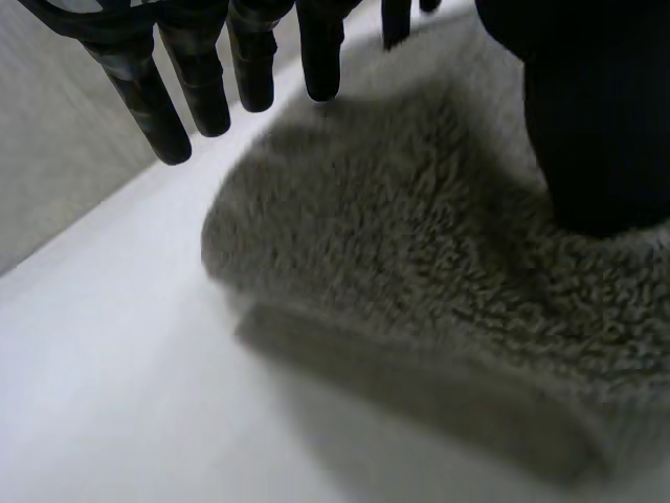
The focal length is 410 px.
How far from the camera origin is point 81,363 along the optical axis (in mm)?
248

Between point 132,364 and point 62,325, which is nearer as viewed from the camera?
point 132,364

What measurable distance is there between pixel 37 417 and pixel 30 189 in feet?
1.379

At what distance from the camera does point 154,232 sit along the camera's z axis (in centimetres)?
35.8

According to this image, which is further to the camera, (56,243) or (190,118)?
(190,118)

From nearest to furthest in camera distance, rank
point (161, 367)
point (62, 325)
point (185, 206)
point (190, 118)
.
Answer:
1. point (161, 367)
2. point (62, 325)
3. point (185, 206)
4. point (190, 118)

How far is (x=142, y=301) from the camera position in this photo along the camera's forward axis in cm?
27.0

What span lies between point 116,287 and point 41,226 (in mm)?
337

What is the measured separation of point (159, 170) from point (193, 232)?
0.913 ft

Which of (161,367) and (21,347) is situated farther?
(21,347)

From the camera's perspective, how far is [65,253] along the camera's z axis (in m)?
0.461

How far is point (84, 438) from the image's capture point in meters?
0.194

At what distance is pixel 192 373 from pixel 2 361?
0.723 ft

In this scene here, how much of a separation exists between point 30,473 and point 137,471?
0.236 feet

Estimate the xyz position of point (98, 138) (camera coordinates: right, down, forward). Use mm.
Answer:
(-326, -160, 560)

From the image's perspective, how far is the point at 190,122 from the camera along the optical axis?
61.8 centimetres

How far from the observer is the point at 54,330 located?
30.4cm

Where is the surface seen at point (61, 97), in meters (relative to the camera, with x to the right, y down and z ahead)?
(-0.354, -0.202, 0.525)

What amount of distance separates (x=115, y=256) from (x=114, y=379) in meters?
0.176

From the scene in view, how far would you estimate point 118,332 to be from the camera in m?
0.254

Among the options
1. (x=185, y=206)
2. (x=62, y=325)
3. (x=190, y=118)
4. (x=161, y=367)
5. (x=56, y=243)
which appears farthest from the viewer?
(x=190, y=118)

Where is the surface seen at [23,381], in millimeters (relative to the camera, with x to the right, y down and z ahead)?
(-204, 83, 266)

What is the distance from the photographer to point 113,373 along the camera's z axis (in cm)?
22.4
